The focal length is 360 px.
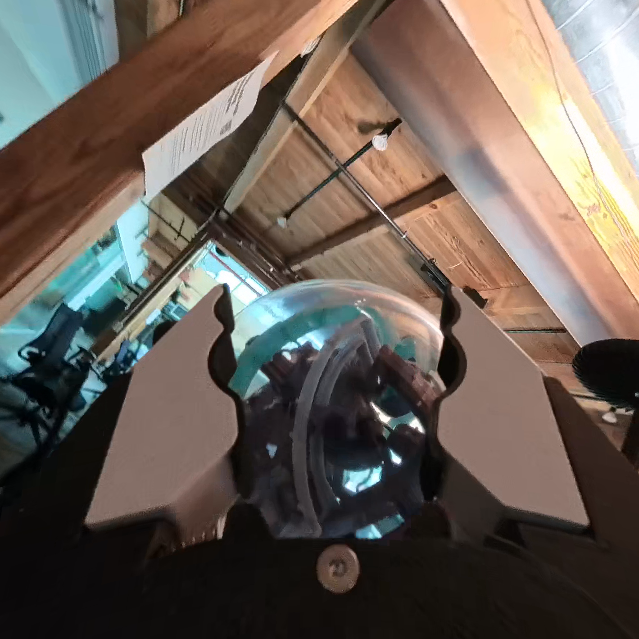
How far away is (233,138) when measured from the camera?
414.2 centimetres

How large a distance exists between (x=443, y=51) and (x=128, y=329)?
4.981 m

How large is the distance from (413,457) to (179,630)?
0.128m

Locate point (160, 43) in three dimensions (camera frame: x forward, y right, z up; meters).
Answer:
(0.799, -0.342, 0.599)

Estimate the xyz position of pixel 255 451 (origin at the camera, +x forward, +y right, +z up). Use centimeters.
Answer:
(15.3, -2.6, -5.5)

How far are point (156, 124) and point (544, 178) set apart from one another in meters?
1.777

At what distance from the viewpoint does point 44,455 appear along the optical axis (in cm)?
146.4

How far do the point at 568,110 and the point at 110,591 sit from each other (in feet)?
6.518

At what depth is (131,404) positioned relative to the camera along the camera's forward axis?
0.081m

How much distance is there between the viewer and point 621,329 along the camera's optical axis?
219.0 cm

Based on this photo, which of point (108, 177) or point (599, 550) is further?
point (108, 177)

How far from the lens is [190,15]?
828 mm

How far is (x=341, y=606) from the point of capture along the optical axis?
4.6 cm

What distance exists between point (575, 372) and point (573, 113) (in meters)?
1.112

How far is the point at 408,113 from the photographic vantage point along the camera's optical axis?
1349 millimetres

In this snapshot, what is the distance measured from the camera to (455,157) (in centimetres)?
143.7

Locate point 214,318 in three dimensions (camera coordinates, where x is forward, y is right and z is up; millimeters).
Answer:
(110, -31, 0)

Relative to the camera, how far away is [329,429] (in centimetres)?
15.6

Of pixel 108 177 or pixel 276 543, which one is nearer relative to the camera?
pixel 276 543

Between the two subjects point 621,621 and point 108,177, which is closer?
point 621,621
